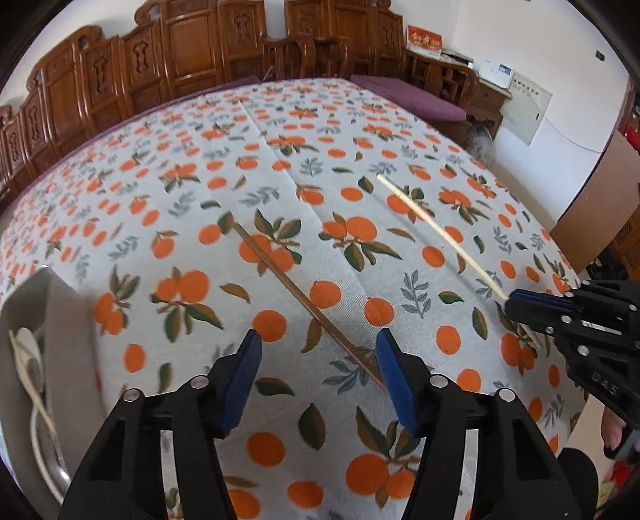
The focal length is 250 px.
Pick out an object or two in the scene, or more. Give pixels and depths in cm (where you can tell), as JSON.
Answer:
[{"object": "tray", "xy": [59, 304]}, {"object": "brown chopstick", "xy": [310, 305], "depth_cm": 15.8}]

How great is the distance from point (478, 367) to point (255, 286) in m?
0.167

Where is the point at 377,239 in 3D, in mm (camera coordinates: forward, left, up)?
(192, -46, 26)

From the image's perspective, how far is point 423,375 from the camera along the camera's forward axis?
8.0cm

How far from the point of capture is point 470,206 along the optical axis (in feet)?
0.761

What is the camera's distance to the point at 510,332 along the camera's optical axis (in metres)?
0.151

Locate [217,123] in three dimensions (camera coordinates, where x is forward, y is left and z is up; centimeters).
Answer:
(31.5, 16.3, 23.6)

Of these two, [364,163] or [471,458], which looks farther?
[364,163]

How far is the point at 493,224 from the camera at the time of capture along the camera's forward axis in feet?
0.722

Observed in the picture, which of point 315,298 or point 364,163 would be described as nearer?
point 315,298

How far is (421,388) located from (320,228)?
0.147 m

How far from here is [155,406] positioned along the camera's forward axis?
62mm

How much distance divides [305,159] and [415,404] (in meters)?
0.254

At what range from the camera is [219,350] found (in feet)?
0.448

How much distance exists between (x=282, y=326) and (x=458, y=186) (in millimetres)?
256

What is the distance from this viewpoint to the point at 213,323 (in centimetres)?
14.6

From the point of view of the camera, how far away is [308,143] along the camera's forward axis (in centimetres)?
27.4
